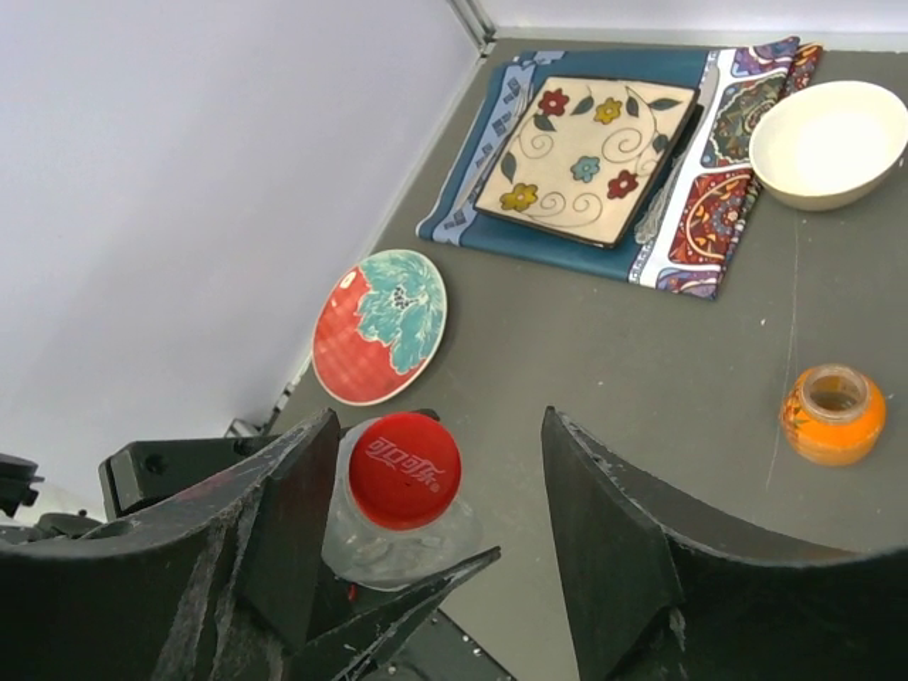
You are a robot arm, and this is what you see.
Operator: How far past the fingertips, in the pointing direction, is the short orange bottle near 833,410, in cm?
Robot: 13 cm
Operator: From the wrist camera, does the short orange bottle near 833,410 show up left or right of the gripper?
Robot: right
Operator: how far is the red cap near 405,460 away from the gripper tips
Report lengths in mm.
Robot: 14 mm
